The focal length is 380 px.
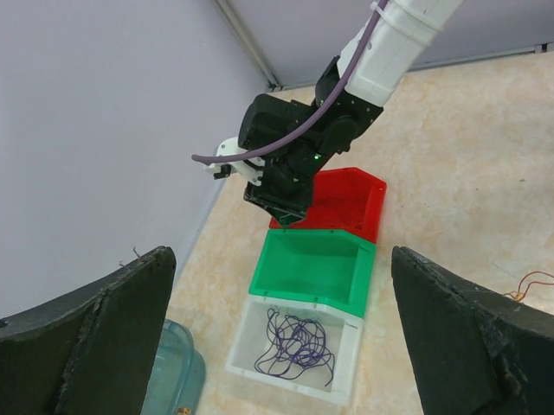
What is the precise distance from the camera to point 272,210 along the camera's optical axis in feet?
1.881

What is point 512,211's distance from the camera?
0.552 meters

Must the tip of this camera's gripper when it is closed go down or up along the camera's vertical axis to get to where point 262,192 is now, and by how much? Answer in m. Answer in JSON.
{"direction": "up", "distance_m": 0.041}

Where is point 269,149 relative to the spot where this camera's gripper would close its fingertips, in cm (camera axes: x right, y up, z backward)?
(-1.0, 8.7, -28.7)

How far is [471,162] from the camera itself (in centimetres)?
62.7

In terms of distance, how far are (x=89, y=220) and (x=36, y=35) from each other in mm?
320

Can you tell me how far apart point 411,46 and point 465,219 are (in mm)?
328

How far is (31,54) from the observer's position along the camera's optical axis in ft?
1.982

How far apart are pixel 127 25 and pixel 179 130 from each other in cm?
23.0

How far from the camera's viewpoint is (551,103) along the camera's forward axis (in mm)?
609

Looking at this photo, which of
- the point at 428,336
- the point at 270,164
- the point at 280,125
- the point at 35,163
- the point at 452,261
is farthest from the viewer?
the point at 35,163

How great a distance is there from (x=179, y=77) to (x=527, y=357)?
0.878 meters

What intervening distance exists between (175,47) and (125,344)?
2.755 ft

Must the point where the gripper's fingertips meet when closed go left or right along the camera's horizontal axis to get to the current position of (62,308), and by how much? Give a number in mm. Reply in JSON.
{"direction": "left", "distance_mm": 51}

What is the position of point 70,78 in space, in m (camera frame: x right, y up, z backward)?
(-0.361, 0.226, -0.653)

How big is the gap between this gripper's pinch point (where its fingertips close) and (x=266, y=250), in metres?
0.495

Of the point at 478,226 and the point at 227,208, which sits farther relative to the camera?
the point at 227,208

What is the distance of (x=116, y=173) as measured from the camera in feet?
2.395

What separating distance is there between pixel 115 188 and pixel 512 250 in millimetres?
689

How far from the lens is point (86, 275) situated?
69.4 cm

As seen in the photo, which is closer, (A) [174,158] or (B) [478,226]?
(B) [478,226]

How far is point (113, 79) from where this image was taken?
716 mm

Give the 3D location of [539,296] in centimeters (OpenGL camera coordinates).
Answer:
(34.2, -11.6, -47.8)

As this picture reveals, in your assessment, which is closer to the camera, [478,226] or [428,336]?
[428,336]

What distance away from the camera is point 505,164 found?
595 mm

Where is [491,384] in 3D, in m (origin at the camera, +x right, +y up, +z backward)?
(0.044, -0.037, -0.076)

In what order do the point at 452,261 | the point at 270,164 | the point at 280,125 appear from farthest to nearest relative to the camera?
the point at 452,261 > the point at 270,164 > the point at 280,125
